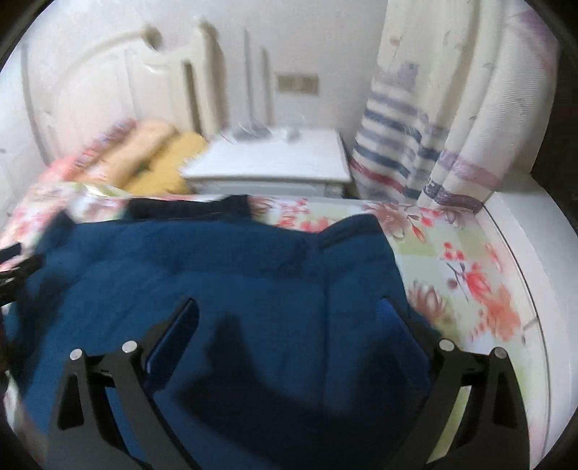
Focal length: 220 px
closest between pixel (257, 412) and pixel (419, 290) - Pixel (257, 412)
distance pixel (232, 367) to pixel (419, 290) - 8 inches
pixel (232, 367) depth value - 5 inches
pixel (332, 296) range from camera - 6 inches
